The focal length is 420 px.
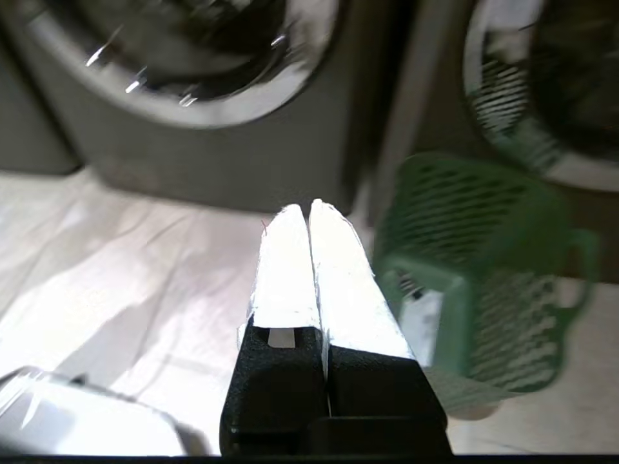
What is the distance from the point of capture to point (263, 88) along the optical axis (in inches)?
27.65

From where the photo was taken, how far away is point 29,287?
0.916 metres

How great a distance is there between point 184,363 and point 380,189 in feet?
1.750

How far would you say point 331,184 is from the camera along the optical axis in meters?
0.891

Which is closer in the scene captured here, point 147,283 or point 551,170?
point 551,170

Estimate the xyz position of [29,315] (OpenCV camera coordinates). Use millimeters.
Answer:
(-626, 187, 876)

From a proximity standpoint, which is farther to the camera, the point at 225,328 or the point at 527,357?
the point at 225,328

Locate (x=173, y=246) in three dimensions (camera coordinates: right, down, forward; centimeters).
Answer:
(-33.7, 3.5, 100.0)

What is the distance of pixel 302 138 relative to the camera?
79.1 centimetres

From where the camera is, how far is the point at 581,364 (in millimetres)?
903

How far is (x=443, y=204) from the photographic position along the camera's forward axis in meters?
0.820

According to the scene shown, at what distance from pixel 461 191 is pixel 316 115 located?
29.7 centimetres

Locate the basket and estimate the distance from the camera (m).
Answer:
(490, 277), 0.846 m

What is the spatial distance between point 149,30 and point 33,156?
1.795 feet

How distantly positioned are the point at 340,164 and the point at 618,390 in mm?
710

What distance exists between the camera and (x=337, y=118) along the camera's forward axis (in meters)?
0.748

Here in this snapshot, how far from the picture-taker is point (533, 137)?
2.226 feet

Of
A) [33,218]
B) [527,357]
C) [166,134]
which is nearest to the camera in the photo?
[527,357]
